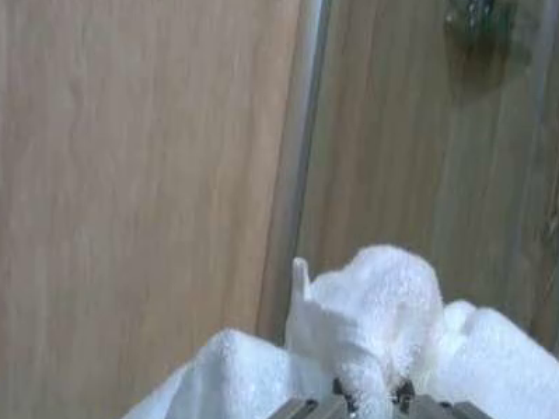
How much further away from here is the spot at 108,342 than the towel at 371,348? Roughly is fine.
42 centimetres.

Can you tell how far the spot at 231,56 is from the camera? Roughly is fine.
67 centimetres.

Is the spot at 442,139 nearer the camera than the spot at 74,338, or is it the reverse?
The spot at 74,338.

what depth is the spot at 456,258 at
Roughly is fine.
62 centimetres.

